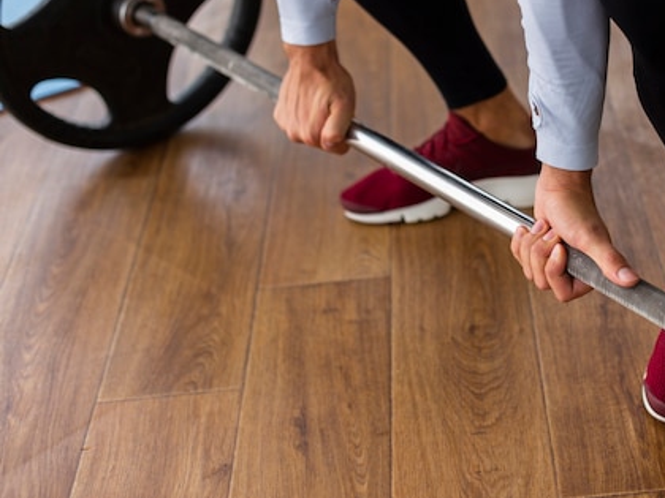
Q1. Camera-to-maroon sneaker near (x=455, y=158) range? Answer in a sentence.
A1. Measured from the camera, the maroon sneaker near (x=455, y=158) is 2.57 metres away.

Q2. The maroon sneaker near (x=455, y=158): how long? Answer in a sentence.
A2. End to end, the maroon sneaker near (x=455, y=158) spans about 0.28 metres.

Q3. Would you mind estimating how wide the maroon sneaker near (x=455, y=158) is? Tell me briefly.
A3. For the maroon sneaker near (x=455, y=158), the width is 0.11 metres.

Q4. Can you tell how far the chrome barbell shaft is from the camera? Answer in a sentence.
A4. The camera sees the chrome barbell shaft at a depth of 2.05 metres.

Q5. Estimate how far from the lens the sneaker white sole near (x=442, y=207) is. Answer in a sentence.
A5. The sneaker white sole near (x=442, y=207) has a depth from the camera of 2.57 metres.

